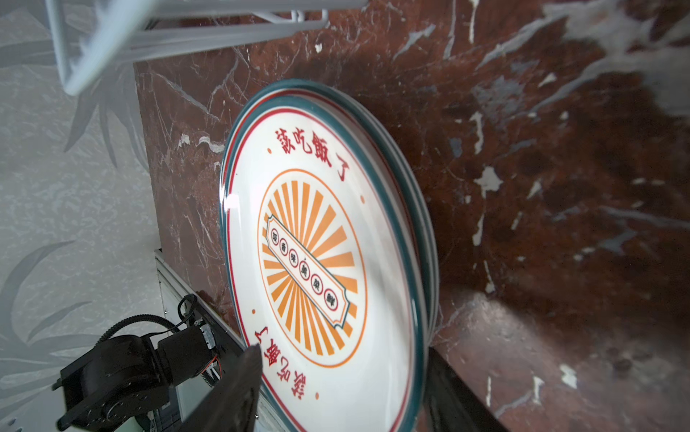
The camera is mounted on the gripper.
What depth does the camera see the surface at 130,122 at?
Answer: 49.5 cm
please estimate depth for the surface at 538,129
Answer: 9.8 cm
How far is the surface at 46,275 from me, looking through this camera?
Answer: 44.2 cm
